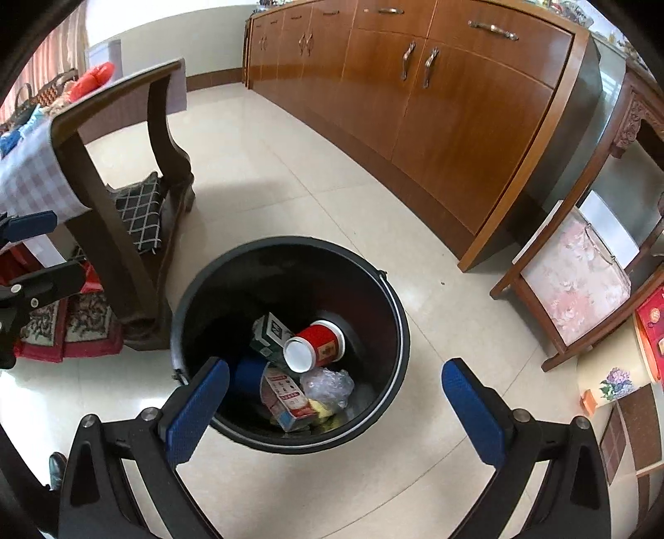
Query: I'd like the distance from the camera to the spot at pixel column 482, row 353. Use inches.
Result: 20.2 in
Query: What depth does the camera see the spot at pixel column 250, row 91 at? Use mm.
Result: 1628 mm
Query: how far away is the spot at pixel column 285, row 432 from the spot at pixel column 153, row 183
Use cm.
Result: 68.0 cm
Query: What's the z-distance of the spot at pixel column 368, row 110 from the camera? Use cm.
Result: 73.5 cm
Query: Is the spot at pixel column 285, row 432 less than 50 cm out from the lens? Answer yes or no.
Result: Yes
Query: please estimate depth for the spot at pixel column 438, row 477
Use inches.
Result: 13.6 in
